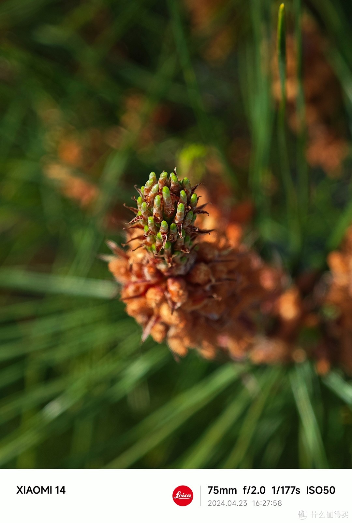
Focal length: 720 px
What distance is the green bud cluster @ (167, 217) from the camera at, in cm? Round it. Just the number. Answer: 14
